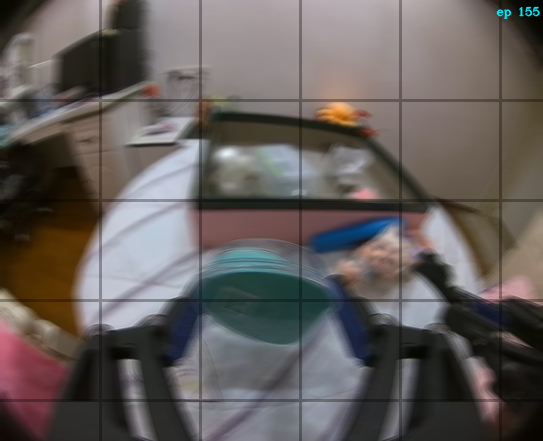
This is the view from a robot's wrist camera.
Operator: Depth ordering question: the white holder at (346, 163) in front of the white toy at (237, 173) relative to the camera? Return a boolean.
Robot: False
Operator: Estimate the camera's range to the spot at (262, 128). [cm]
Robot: 33.8 centimeters
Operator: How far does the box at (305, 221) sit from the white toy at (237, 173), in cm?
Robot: 8.5 centimeters
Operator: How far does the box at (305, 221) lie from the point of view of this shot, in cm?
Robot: 18.3 centimeters
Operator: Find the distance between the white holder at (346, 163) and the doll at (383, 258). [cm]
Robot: 16.4 centimeters
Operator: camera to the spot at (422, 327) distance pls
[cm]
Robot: 14.9 centimeters
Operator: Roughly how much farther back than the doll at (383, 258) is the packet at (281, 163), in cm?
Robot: 8.7 centimeters
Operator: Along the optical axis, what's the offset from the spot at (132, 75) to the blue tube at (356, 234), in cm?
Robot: -57.3 centimeters
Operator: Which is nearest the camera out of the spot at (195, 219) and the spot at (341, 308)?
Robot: The spot at (341, 308)
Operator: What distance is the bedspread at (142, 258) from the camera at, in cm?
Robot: 16.9 centimeters
